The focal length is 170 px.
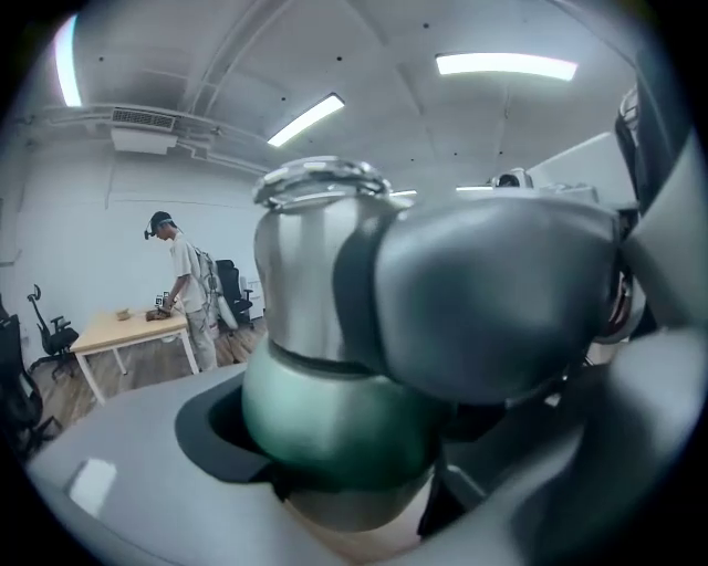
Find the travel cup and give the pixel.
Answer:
(332, 427)

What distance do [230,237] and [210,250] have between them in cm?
45.2

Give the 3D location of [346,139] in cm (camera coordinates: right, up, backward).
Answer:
(-9.1, 304.1, -297.3)

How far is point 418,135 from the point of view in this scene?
2.67 m

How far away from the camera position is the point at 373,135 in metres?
2.81

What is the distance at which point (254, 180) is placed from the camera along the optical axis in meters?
2.87

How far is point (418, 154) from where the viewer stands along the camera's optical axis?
11.078 feet

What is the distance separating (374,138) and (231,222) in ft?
11.14

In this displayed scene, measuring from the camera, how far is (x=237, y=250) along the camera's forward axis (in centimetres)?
285.1

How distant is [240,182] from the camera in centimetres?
264.1

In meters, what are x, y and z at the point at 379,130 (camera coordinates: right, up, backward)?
(0.582, 3.001, -2.655)

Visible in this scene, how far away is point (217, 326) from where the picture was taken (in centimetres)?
219.4

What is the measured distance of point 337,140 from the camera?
3000mm
